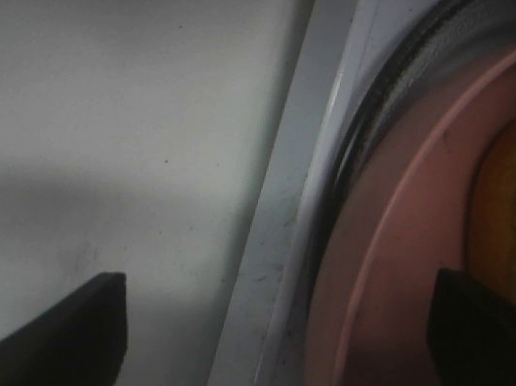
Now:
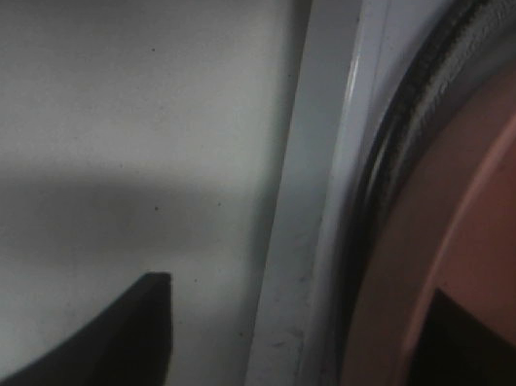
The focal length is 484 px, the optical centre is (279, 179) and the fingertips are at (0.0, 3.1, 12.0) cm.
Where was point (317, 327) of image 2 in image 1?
[294, 263]
